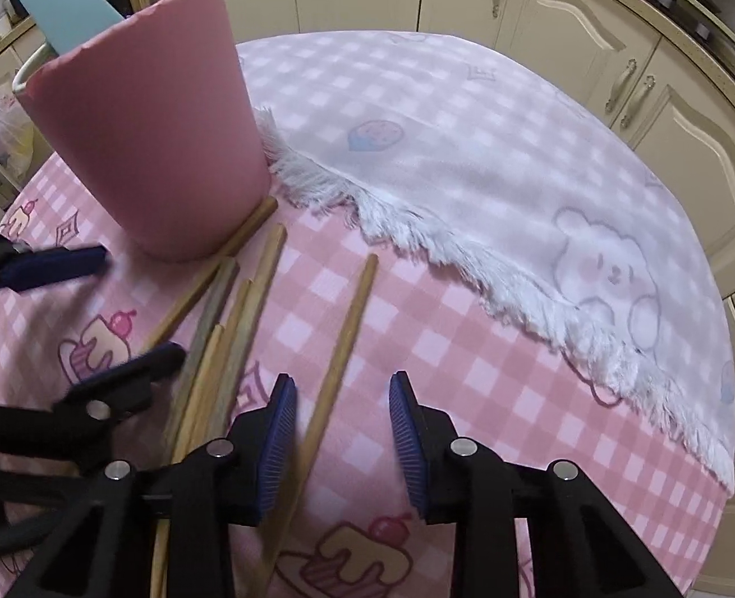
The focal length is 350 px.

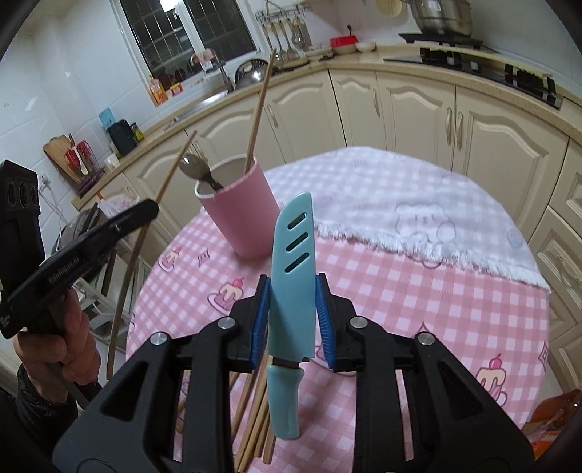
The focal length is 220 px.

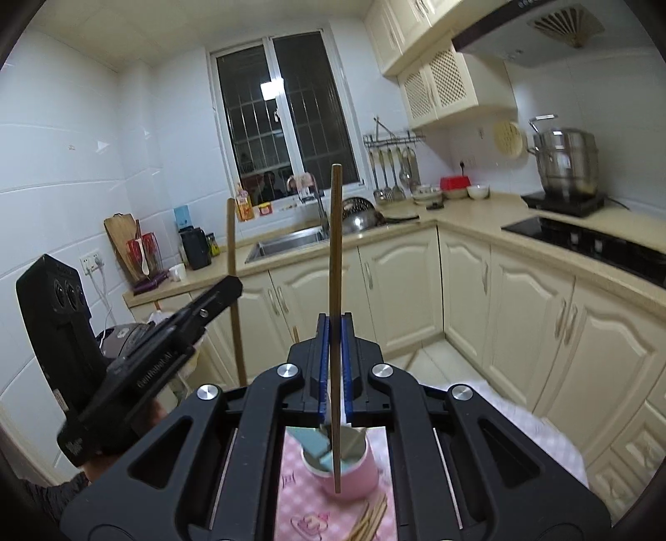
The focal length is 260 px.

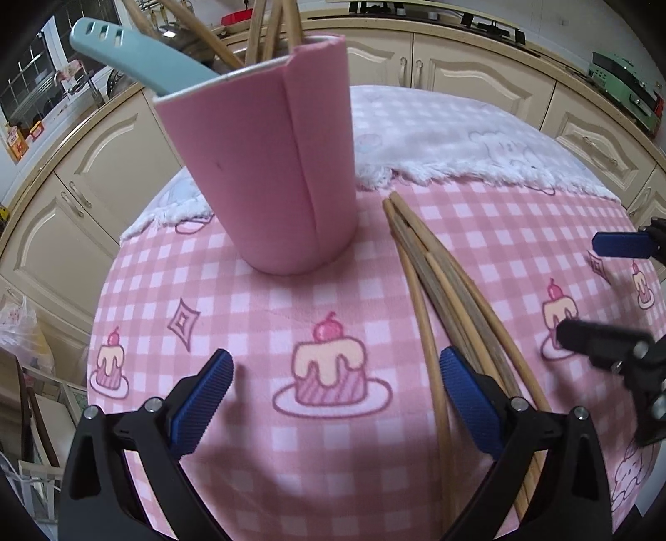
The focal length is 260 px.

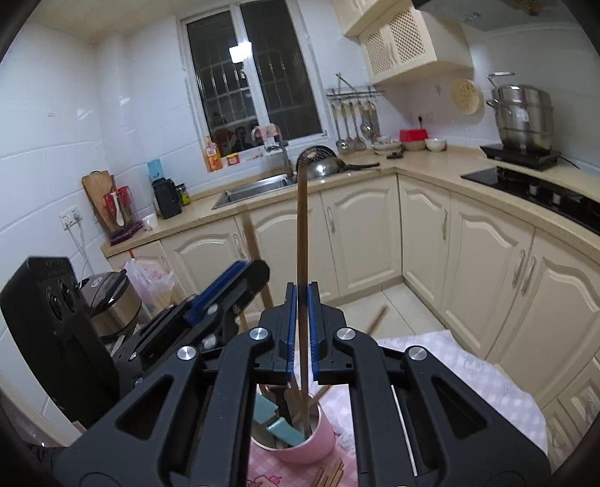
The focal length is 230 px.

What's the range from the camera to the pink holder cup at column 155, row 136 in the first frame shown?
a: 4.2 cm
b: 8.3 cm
b
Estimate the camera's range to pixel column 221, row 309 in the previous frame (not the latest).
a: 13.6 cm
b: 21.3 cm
a
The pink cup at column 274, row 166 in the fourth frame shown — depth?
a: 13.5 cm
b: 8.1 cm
b
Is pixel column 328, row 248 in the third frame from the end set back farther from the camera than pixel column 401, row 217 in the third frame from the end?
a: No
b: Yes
a
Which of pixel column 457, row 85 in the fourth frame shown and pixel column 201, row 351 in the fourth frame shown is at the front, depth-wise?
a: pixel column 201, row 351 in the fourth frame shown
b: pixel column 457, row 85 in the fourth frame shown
a
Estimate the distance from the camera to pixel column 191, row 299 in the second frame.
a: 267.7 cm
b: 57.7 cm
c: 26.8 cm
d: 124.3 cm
c
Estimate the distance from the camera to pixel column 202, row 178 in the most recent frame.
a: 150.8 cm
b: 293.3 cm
a
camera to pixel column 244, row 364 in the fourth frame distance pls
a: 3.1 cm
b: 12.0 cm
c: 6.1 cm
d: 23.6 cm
b
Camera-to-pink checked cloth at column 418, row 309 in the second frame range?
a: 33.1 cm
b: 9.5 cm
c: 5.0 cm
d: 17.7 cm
d
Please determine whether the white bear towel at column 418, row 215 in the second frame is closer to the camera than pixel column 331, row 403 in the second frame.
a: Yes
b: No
b
